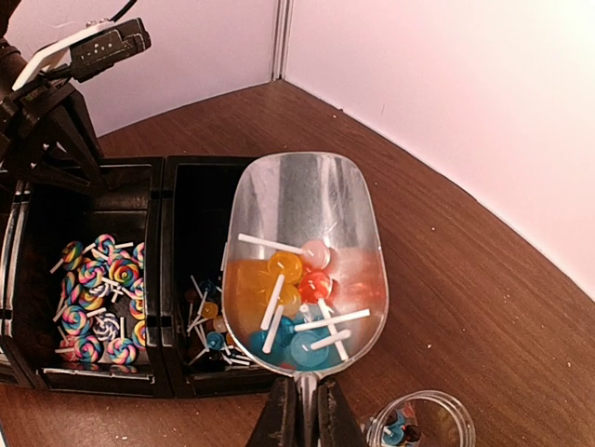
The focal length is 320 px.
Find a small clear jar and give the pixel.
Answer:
(418,424)

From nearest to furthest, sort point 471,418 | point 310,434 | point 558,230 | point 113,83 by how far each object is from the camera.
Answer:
point 310,434
point 471,418
point 558,230
point 113,83

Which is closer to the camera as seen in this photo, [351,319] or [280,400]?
[280,400]

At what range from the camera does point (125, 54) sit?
15.6 cm

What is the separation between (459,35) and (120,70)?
60.0cm

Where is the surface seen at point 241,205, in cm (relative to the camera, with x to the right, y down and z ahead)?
(-2.5, -0.7, 12.7)

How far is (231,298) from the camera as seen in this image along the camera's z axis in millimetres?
103

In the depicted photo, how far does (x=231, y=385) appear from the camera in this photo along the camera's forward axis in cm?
20.6

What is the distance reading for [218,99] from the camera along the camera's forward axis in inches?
23.95

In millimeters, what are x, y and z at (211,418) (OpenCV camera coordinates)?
(-78, 169, 227)

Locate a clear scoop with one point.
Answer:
(302,251)

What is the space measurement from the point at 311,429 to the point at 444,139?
54.7 cm

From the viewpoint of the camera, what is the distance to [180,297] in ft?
0.786

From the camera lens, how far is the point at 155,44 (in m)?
0.496

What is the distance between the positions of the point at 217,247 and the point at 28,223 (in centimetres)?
16.7

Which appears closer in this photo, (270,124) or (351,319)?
(351,319)

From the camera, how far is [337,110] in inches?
24.76

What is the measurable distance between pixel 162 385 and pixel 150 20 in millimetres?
583

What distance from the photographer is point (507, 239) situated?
16.88 inches
